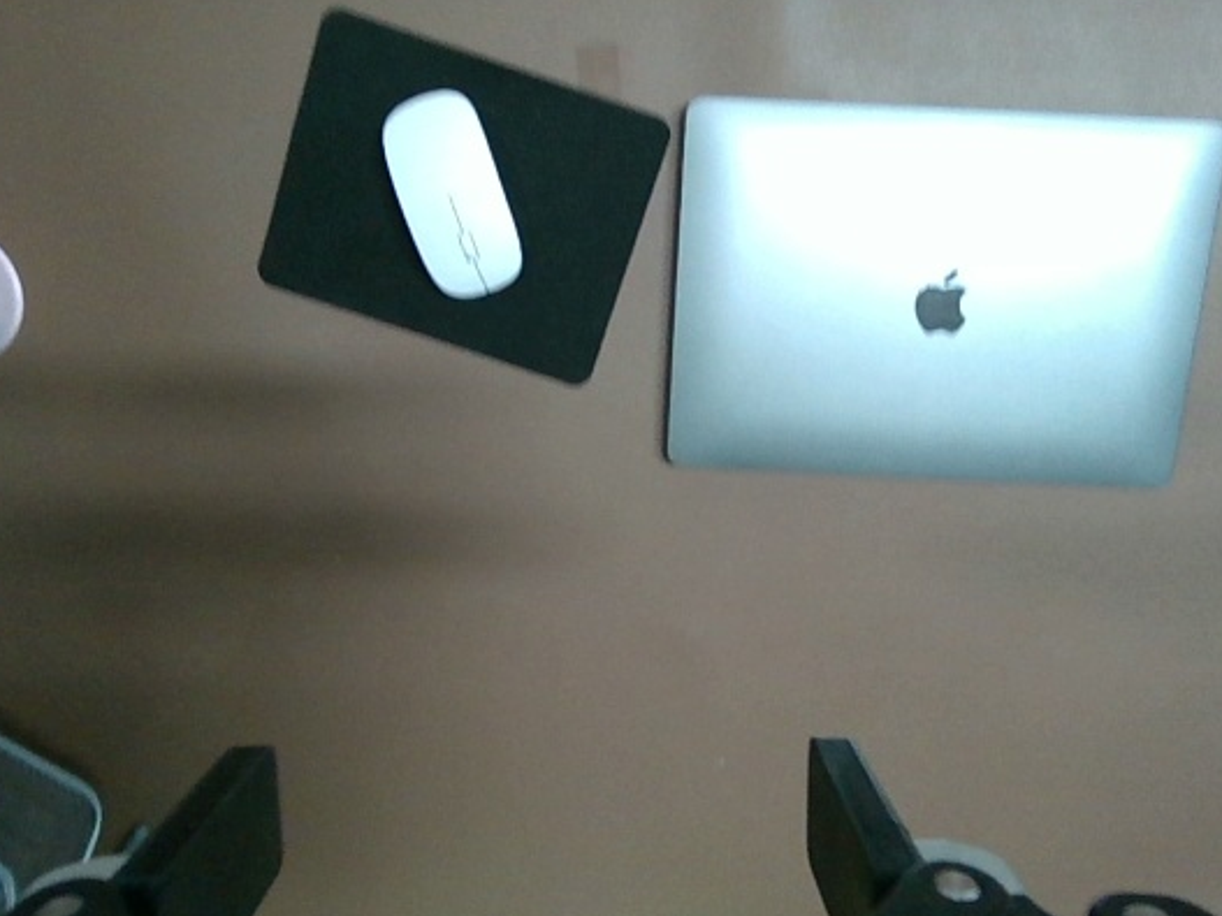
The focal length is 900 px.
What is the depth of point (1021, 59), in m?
0.493
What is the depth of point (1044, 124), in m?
0.495
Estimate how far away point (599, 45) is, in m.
0.498
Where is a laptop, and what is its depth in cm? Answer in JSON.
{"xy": [926, 291], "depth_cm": 51.3}
